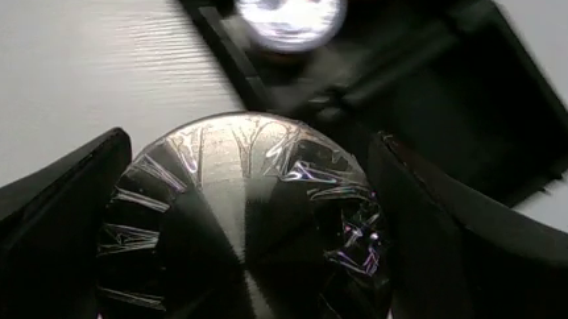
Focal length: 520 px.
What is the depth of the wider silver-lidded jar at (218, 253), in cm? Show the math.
Actual span ≈ 6.2 cm
Endpoints: (99, 253), (385, 253)
Span in pixels = 385 - 99 = 286 px
Distance from the camera = focal length · actual span / span in pixels = 520 · 6.2 / 286 = 11.3 cm
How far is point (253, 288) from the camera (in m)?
0.11
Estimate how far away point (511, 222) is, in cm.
8.3
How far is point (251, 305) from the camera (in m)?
0.11
